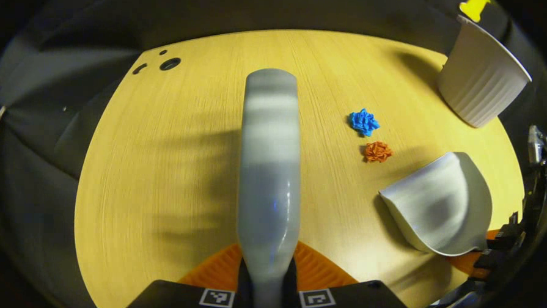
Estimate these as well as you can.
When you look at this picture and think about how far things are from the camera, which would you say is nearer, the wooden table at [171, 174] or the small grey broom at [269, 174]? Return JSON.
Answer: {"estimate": "small grey broom"}
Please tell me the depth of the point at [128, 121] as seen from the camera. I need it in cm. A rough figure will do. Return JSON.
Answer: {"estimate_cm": 29}
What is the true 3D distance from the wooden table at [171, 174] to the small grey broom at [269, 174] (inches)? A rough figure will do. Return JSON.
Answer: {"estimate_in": 7}
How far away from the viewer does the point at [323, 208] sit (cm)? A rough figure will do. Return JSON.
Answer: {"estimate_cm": 22}
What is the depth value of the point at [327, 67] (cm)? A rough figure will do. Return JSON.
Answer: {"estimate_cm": 35}
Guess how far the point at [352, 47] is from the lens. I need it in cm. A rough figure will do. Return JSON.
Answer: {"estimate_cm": 40}
